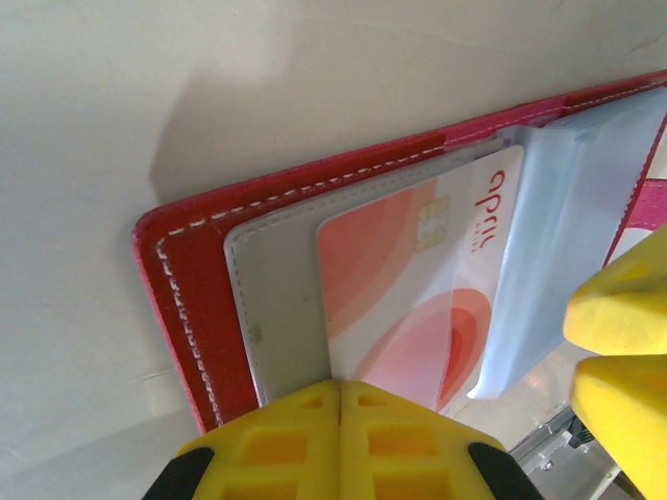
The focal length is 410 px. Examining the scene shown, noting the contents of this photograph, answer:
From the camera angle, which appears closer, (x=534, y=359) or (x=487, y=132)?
(x=487, y=132)

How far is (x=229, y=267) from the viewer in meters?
0.06

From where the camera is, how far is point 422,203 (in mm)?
80

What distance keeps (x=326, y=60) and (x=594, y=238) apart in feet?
0.35

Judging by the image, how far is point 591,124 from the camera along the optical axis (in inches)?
3.75

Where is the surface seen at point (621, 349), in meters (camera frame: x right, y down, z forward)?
(0.067, 0.023, 0.094)

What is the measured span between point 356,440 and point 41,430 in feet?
0.17

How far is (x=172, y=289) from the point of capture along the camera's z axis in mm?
62

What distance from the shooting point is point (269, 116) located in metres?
0.06

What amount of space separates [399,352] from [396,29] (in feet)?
0.23

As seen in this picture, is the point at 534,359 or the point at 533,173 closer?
the point at 533,173

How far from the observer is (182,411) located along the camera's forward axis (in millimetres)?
80

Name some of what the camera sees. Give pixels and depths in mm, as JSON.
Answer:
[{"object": "pale pink-white credit card", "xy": [397, 281], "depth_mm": 86}]

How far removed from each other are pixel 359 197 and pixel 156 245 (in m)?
0.03

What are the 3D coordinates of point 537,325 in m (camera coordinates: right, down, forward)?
(0.064, 0.024, 0.127)

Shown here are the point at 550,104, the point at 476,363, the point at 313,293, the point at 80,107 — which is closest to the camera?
the point at 80,107

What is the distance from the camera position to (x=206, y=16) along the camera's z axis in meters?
0.05

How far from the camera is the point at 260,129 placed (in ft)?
0.20
